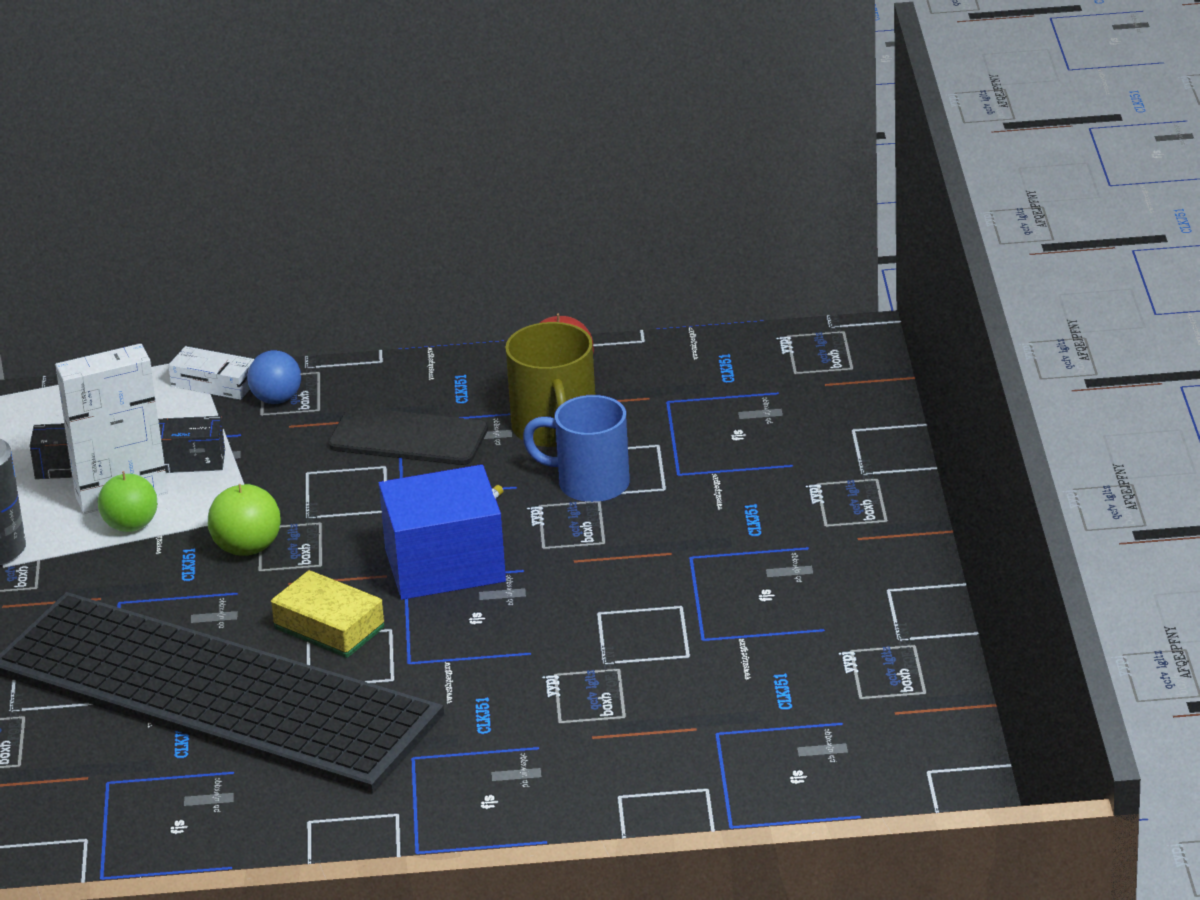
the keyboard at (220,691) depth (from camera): 364 cm
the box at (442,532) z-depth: 375 cm
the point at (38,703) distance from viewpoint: 367 cm
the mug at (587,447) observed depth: 387 cm
